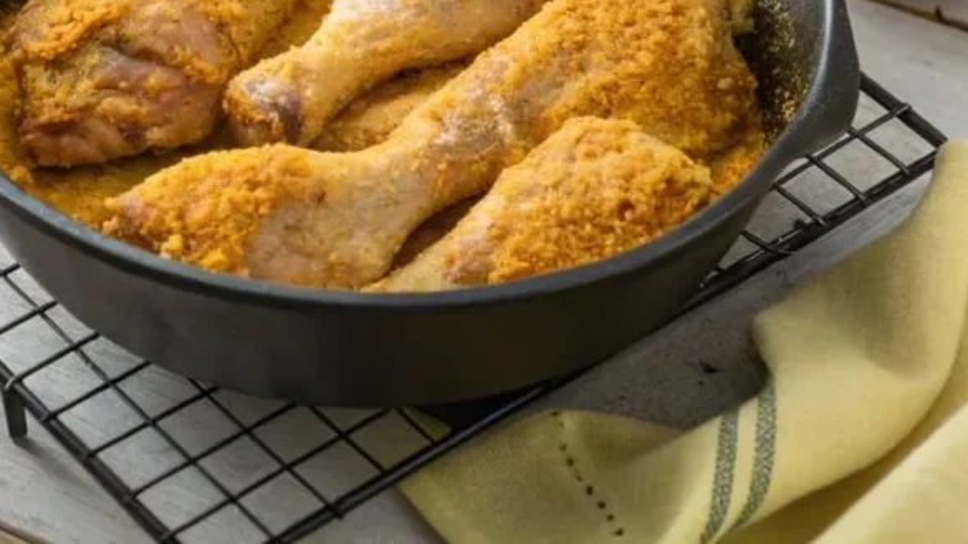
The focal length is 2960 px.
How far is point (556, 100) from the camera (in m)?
0.749
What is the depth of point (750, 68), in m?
0.780
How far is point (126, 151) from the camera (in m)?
0.758
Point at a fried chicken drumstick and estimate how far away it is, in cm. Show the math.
Location: (467, 129)
Edge pixels: (131, 242), (747, 19)
Apparent size = sqrt((747 - 131)^2 + (242 - 19)^2) = 655 px
Actual size ≈ 16.4 cm
Depth = focal length * actual size / apparent size = 2960 * 16.4 / 655 = 74.1 cm
